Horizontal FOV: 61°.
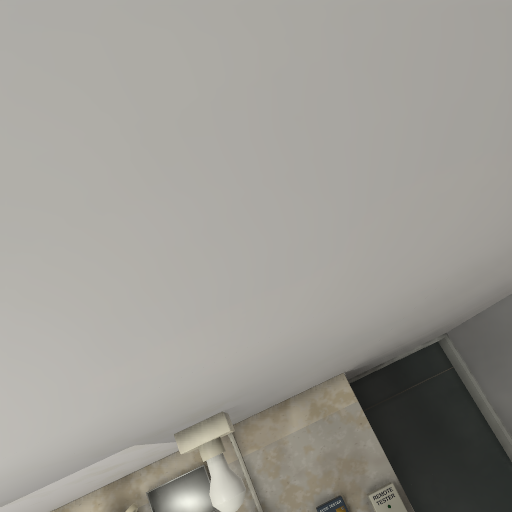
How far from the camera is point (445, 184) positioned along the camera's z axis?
0.22 meters

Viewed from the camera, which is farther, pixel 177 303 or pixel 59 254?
pixel 177 303

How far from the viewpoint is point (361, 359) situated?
1096 mm

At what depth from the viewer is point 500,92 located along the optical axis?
0.518 feet

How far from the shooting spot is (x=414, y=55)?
0.388ft

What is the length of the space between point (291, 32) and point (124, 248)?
8.4cm

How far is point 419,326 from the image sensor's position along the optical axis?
3.135ft

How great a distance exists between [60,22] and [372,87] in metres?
0.08

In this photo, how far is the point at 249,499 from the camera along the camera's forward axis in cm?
111.0

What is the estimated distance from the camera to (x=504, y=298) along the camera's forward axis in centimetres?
141.7

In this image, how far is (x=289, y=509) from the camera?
3.602ft

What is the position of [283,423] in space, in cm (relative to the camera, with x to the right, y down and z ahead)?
(7.4, 45.1, 117.5)

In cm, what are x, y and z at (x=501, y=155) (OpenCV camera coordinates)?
(12.2, -5.0, 21.7)

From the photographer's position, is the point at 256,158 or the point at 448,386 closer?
the point at 256,158

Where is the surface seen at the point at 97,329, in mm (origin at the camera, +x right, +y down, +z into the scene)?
(-70, 32, 193)

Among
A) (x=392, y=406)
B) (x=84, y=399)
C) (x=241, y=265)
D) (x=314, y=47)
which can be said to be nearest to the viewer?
(x=314, y=47)

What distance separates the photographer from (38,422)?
29.1 cm

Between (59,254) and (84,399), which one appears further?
(84,399)

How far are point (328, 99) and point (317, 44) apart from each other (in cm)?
2.1

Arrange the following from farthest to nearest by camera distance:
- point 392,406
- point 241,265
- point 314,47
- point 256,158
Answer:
point 392,406 > point 241,265 > point 256,158 > point 314,47

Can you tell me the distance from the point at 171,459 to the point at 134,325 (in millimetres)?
1085

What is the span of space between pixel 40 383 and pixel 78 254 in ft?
0.41

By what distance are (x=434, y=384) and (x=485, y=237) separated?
1.74 meters
